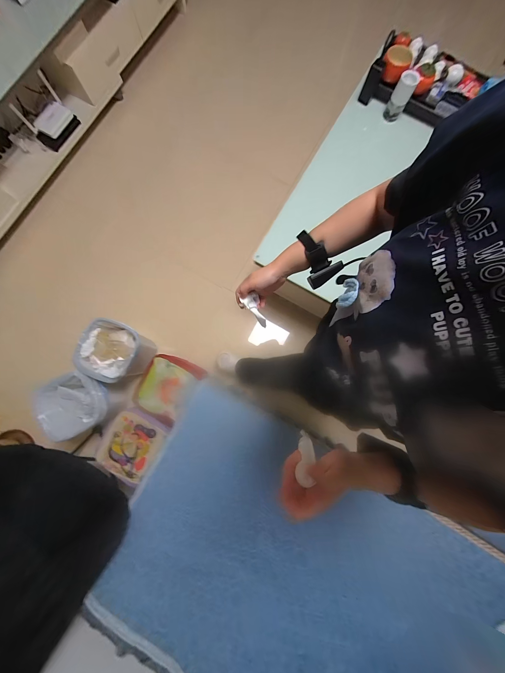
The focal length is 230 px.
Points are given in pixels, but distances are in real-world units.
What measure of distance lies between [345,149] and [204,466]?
1.491m

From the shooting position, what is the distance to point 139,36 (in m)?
1.288

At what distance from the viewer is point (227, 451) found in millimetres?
844

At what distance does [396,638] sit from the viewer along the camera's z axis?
73.5 centimetres

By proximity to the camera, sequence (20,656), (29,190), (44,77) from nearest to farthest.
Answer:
(20,656) → (44,77) → (29,190)

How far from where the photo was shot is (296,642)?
0.742 metres

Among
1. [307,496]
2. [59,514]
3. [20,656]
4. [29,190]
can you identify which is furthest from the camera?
[29,190]

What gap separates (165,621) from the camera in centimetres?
75.6

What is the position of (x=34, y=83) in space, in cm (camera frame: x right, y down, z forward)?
(-106.1, -123.3, 113.2)

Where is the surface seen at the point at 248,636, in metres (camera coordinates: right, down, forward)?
(-0.013, 0.952, 0.736)

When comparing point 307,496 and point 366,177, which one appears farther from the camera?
point 366,177

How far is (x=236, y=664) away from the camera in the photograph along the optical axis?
729mm

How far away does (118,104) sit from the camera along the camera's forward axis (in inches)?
55.39

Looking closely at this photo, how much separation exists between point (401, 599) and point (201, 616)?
66.0 centimetres

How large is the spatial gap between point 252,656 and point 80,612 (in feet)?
1.967

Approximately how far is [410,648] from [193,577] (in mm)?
709

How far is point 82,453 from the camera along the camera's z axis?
3.687ft

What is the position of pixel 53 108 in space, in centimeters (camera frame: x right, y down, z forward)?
(-101.6, -116.2, 118.4)

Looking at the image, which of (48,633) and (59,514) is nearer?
(48,633)

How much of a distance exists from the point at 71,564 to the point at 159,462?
54.5cm

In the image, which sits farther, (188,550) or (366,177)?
(366,177)

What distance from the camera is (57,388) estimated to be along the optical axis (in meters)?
1.031

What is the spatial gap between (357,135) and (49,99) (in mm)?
1573
